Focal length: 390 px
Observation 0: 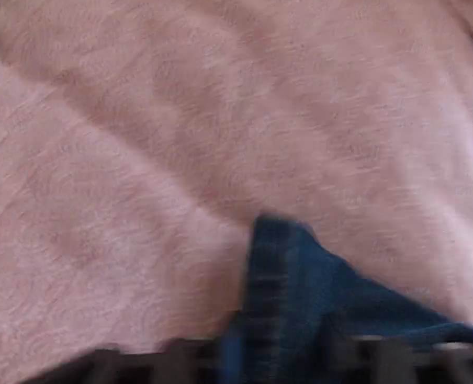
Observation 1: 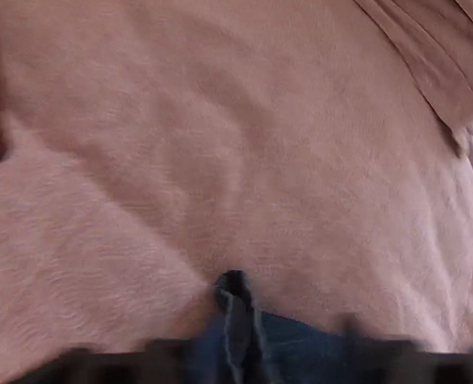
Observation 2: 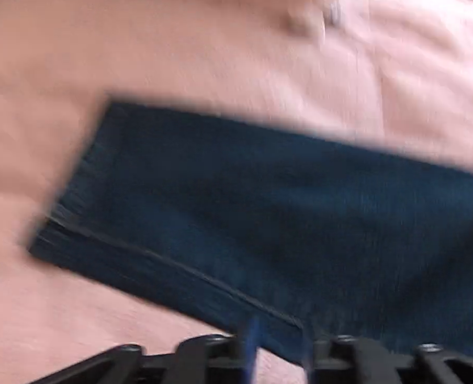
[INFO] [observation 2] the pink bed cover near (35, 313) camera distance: 167 millimetres
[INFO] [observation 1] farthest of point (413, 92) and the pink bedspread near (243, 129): point (413, 92)
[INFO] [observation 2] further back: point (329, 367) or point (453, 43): point (453, 43)
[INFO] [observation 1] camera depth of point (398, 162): 267 millimetres
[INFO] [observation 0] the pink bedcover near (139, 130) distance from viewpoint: 170 millimetres
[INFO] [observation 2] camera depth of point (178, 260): 202 millimetres
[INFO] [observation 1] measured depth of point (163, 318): 170 millimetres
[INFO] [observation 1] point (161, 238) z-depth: 187 millimetres
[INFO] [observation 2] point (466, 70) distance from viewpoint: 344 millimetres
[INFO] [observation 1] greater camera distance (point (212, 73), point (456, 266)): point (456, 266)
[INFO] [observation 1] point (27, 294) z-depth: 146 millimetres
